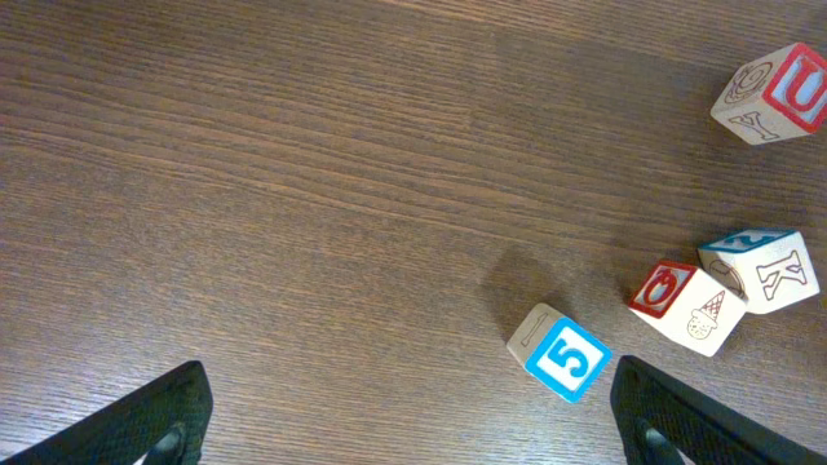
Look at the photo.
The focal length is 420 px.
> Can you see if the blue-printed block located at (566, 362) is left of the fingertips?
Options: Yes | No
No
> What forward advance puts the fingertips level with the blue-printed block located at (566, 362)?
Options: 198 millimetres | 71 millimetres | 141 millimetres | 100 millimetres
71 millimetres
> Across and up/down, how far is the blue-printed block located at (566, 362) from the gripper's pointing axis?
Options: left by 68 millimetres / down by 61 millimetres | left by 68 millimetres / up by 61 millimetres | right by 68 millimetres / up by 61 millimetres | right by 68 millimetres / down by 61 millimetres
right by 68 millimetres / down by 61 millimetres
